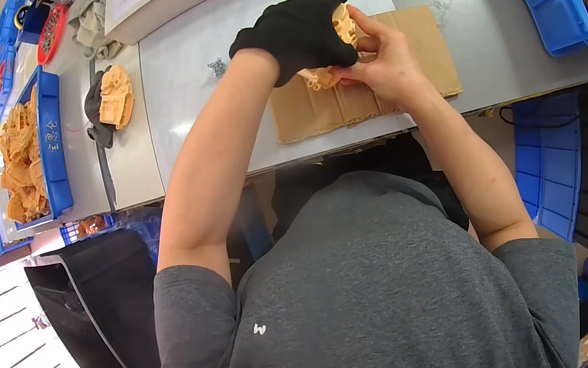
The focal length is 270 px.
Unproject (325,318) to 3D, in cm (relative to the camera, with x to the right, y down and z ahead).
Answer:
(2.3, 10.4, 18.5)

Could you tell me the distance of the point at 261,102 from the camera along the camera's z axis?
0.20 metres

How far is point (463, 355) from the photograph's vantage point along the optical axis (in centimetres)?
12.0

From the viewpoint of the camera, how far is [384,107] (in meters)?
0.29

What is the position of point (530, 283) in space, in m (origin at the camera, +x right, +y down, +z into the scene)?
(0.204, 0.094, 0.148)

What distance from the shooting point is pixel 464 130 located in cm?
21.6

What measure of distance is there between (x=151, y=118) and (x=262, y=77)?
27.4 centimetres

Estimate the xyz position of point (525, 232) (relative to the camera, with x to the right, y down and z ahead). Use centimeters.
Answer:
(26.2, 6.4, 21.1)

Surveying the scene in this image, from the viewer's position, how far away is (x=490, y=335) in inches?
4.69

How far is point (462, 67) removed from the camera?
10.47 inches

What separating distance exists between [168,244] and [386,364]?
0.660 feet

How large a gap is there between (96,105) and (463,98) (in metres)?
0.57

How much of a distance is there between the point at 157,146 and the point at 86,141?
0.703 ft

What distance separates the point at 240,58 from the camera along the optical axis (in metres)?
0.19

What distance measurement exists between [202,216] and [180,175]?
0.04 metres

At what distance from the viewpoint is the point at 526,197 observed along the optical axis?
0.83 m

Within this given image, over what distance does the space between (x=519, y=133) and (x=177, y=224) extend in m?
1.23

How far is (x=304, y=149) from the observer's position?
32.6 centimetres
